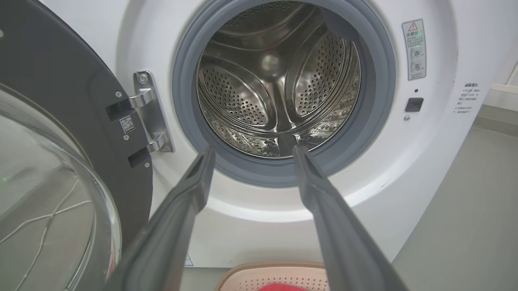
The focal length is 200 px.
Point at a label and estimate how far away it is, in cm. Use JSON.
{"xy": [412, 26], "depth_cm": 25.0}
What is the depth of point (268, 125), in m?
0.78
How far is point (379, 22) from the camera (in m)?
0.25
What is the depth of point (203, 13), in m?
0.25
